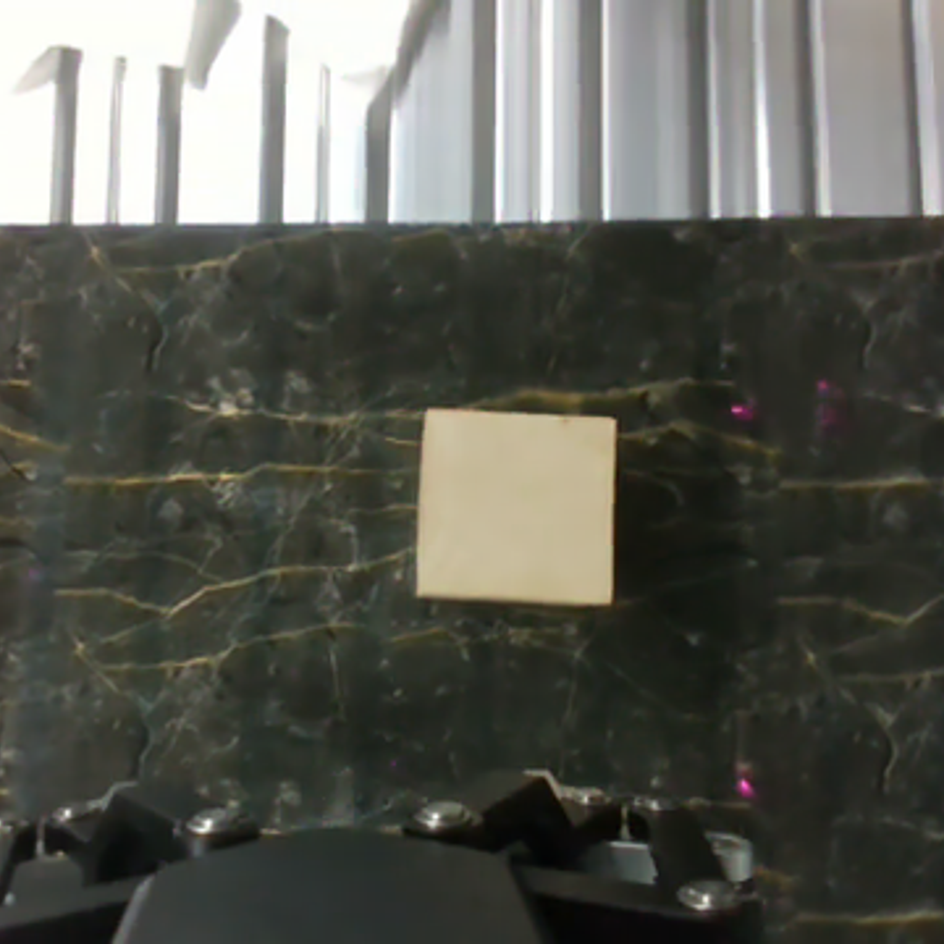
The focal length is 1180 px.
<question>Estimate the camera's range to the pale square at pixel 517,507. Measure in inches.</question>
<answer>14.5 in</answer>
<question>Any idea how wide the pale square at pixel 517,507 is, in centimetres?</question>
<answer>6.1 cm</answer>
